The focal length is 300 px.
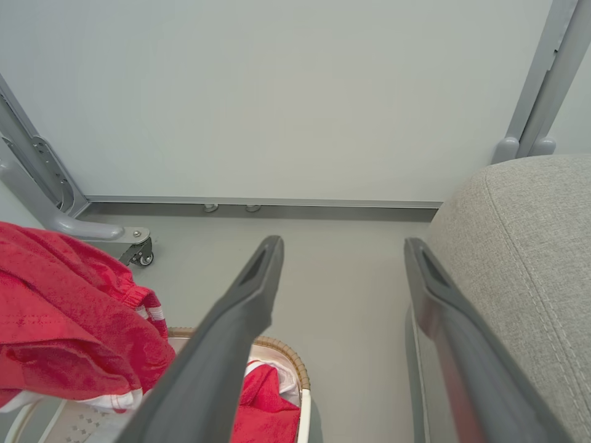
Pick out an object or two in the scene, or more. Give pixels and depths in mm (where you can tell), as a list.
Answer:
- basket [284, 348]: 370 mm
- held garment [44, 307]

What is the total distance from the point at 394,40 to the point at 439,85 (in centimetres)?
10.8

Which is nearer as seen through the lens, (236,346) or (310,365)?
(236,346)

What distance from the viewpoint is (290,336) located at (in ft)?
1.777

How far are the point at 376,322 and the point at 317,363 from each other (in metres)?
0.127

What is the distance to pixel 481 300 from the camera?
0.228m

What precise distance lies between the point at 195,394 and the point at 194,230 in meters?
0.760

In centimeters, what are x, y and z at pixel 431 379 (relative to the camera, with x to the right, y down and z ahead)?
(14.2, 16.6, 30.0)

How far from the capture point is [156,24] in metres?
0.509

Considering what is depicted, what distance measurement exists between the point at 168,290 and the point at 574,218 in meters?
0.669

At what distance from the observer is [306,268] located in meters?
0.648

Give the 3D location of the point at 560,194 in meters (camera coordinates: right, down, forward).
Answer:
(0.231, -0.024, 0.235)

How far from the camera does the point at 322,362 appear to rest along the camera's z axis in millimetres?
498

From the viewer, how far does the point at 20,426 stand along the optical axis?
12.95 inches

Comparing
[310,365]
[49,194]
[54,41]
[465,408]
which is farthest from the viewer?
[49,194]

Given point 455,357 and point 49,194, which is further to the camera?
point 49,194

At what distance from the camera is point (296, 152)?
626mm

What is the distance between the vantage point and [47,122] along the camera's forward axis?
2.196ft
